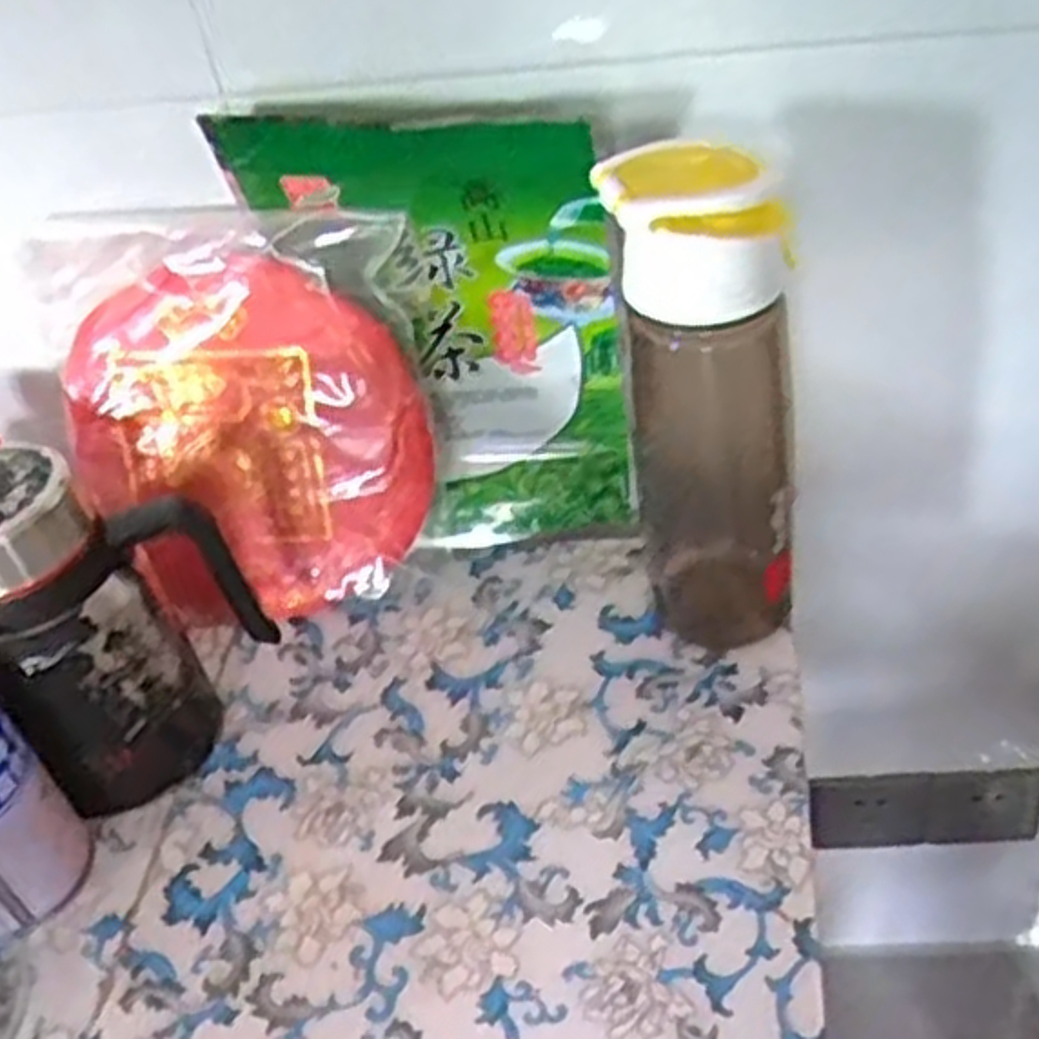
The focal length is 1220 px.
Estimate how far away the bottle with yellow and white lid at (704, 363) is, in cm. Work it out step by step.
Edge pixels: (681, 140), (750, 644)
True size ≈ 23.0 cm
Size in pixels = √((750 − 681)² + (644 − 140)²) = 509 px
Distance = focal length × true size / size in pixels = 1220 × 23.0 / 509 = 55.1 cm
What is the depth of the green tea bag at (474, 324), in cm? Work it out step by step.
Edge pixels: (196, 123), (590, 125)
True size ≈ 19.7 cm
Size in pixels = √((590 − 196)² + (125 − 123)²) = 394 px
Distance = focal length × true size / size in pixels = 1220 × 19.7 / 394 = 61.0 cm
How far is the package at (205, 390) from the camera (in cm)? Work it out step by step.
Edge pixels: (66, 420), (435, 420)
True size ≈ 18.7 cm
Size in pixels = 435 − 66 = 369 px
Distance = focal length × true size / size in pixels = 1220 × 18.7 / 369 = 61.8 cm
